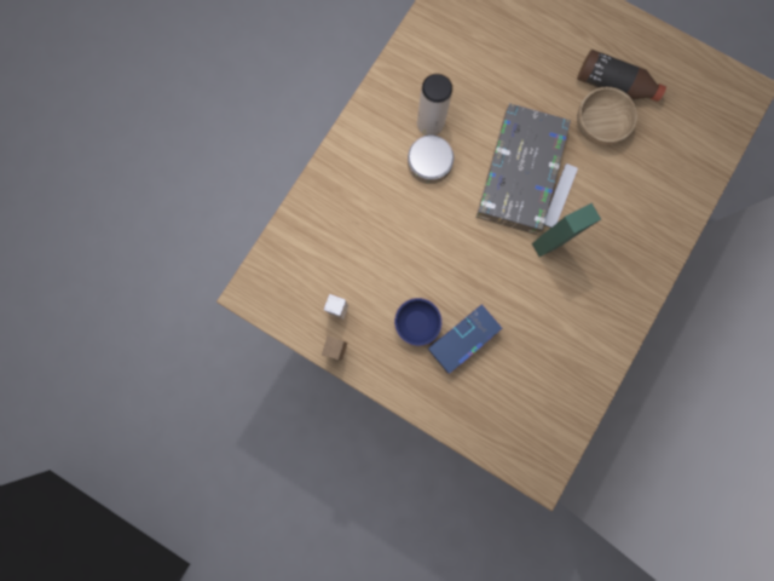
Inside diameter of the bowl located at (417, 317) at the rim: 75 mm
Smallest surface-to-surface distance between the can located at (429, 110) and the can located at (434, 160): 10 mm
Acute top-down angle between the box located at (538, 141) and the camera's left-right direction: 73°
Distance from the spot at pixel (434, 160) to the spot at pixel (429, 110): 91 mm
